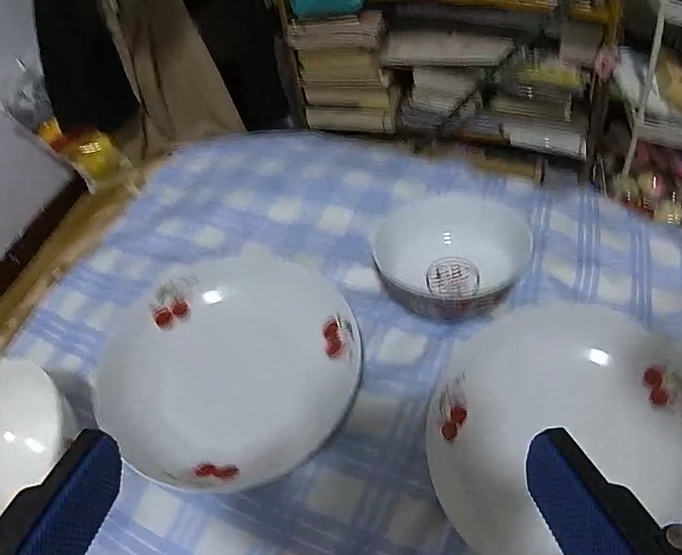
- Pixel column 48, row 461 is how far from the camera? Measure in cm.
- 30.9 cm
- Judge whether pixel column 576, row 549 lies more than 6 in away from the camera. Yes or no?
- No
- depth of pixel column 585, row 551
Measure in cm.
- 7.5 cm
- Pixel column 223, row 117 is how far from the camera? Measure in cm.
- 106.4 cm
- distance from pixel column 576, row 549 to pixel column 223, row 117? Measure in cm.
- 111.7 cm
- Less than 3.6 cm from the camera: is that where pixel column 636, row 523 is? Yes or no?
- No
